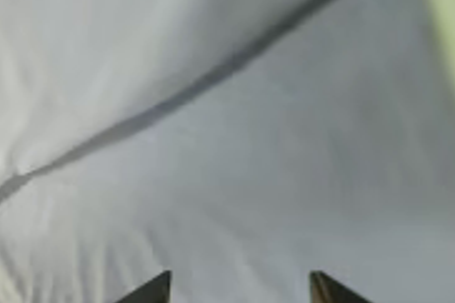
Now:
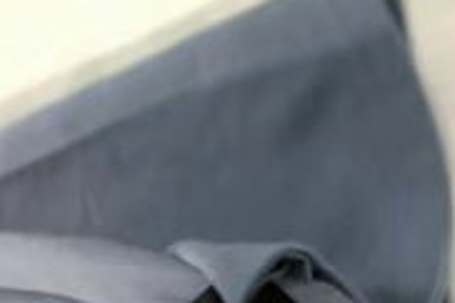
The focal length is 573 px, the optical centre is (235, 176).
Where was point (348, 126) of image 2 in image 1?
out of view
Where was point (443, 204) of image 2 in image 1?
out of view
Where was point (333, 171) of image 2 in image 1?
out of view
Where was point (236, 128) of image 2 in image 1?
out of view
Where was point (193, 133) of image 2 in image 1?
out of view
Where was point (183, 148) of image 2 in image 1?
out of view
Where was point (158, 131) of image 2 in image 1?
out of view
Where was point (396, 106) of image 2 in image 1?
out of view
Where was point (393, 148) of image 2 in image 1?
out of view
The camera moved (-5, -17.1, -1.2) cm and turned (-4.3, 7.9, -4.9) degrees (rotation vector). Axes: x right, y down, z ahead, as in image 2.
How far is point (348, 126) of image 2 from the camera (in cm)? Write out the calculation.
Same point in image 1: out of view, so can't triangulate
Depth by eye ≈ 20.6 cm
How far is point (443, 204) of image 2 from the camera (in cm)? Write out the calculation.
Same point in image 1: out of view, so can't triangulate
Depth by eye ≈ 19.0 cm
